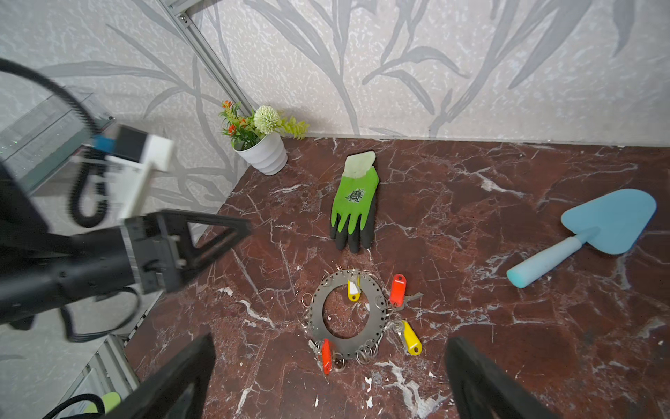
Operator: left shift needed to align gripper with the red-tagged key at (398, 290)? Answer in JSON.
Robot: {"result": false}
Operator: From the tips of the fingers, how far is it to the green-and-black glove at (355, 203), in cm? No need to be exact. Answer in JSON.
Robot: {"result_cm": 42}
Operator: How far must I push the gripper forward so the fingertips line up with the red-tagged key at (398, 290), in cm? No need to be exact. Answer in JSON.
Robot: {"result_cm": 23}
